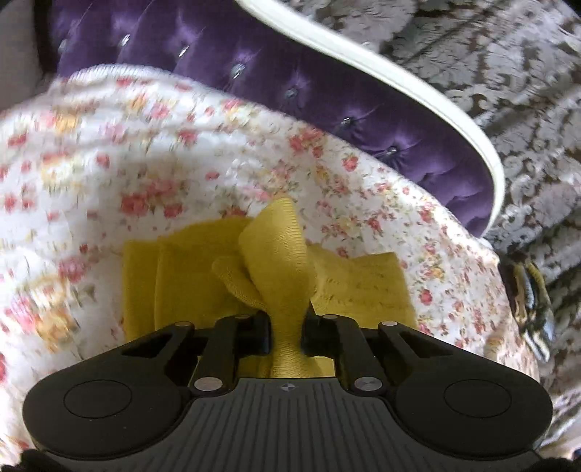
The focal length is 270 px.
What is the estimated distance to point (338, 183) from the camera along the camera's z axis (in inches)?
13.10

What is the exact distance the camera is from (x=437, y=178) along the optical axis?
1.406 feet

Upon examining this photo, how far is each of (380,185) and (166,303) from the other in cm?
33.5

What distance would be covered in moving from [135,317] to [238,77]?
0.347 m

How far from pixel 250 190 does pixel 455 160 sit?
39.0 cm

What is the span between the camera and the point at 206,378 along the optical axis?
62 mm

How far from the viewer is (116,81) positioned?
0.237 m

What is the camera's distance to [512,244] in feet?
1.872

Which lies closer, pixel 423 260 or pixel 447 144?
pixel 423 260

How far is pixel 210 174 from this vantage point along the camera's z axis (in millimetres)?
230

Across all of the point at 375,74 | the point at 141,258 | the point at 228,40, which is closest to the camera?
the point at 141,258

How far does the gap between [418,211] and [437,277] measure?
0.127m

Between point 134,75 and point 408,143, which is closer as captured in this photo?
point 134,75

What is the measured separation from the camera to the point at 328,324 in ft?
0.325

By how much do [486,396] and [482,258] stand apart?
61.3cm

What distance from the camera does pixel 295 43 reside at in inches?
12.26

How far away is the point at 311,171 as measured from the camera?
31.1 centimetres

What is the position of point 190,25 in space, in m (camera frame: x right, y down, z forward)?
(-0.132, -0.297, 0.264)

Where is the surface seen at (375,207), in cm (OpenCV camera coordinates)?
(11.9, -4.6, 34.6)

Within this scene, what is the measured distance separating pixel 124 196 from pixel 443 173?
48.2cm

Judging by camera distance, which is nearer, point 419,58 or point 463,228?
point 419,58

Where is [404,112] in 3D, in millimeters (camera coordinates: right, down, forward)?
(186, -205, 363)

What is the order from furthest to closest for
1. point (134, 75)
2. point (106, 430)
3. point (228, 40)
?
point (228, 40) > point (134, 75) > point (106, 430)
